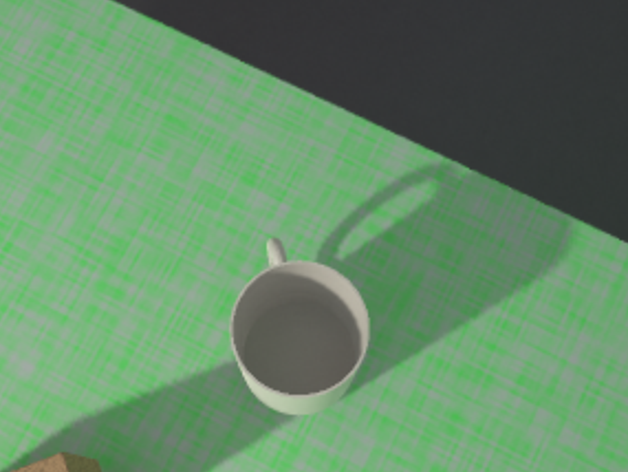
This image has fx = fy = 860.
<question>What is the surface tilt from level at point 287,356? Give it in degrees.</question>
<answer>0</answer>
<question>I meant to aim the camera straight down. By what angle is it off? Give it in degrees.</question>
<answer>18</answer>
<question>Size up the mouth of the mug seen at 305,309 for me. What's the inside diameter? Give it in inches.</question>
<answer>3</answer>
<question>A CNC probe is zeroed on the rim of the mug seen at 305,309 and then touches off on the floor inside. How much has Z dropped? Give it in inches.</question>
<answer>4</answer>
